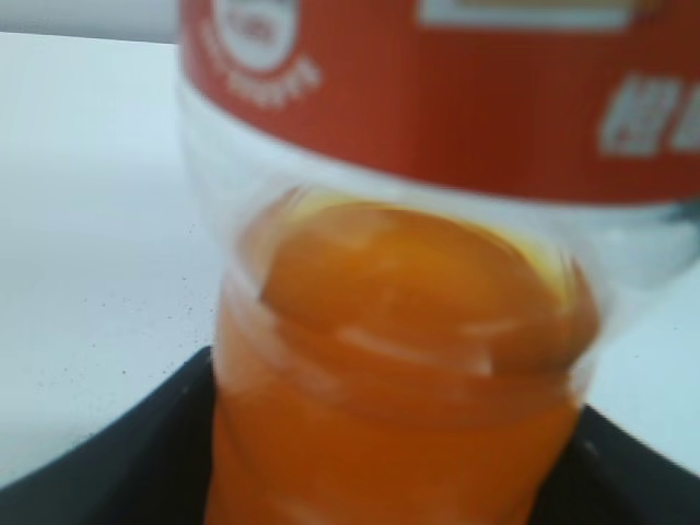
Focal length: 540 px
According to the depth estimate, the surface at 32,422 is 14.7 cm from the camera.
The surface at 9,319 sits 17.7 cm from the camera.
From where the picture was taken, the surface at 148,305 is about 18.8 cm away.
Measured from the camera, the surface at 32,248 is 20.7 cm away.
